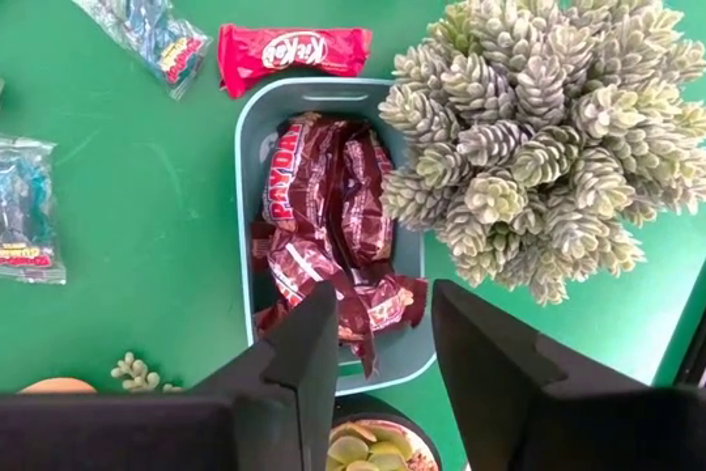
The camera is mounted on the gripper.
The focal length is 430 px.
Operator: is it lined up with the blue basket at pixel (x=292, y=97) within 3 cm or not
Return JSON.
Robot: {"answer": false}
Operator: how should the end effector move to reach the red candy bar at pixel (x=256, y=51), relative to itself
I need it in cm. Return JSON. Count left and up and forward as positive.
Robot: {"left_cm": 5.6, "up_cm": 6.7, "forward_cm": 14.6}
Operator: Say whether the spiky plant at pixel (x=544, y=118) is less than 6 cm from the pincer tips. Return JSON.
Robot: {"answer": false}
